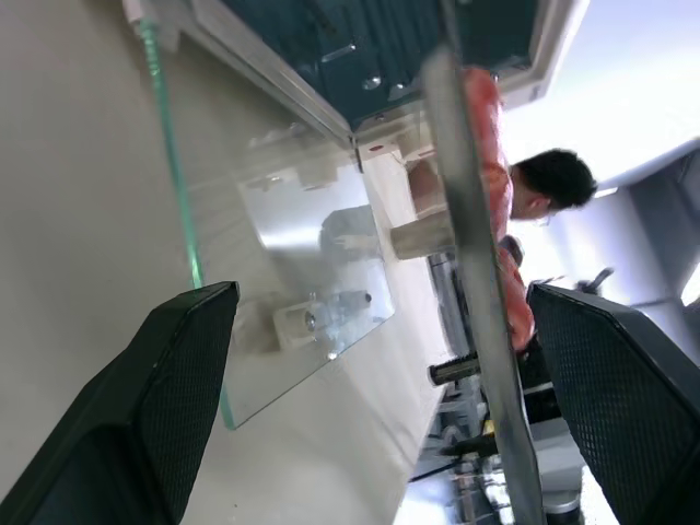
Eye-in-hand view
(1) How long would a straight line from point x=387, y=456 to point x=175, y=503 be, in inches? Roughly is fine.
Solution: about 11 in
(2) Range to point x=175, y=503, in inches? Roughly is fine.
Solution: about 3 in
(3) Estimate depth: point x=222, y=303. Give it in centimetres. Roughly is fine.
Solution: about 9 cm
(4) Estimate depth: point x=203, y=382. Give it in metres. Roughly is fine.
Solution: about 0.08 m
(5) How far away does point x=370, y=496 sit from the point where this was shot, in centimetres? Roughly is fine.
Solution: about 28 cm
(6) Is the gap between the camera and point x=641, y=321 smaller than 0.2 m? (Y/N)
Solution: Y
